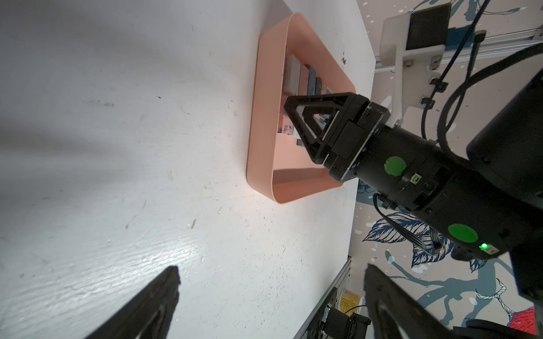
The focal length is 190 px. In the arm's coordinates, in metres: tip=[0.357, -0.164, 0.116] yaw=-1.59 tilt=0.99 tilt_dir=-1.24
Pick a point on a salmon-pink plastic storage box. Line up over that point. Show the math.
Salmon-pink plastic storage box: at (283, 174)
Where the gripper would land: (168, 220)
Offset right in the image ≈ 0.166 m
Offset up in the image ≈ 0.005 m
Image right, in the arm's axes = (cos(yaw), sin(yaw)) = (cos(-1.59), sin(-1.59)) = (-0.019, -1.000)
Image up, in the arm's axes = (-sin(yaw), cos(yaw)) = (1.000, -0.019)
Move = offset right × image right + offset up × image up = 0.166 × (-0.019, -1.000) + 0.005 × (1.000, -0.019) = (0.002, -0.166) m
New position = tip + move = (0.357, -0.164) + (0.002, -0.166) = (0.359, -0.330) m
Distance to move = √(0.002² + (-0.166)²) = 0.166 m
Lined up before moving (within 0.02 m)? 0.166 ≥ 0.02, so no
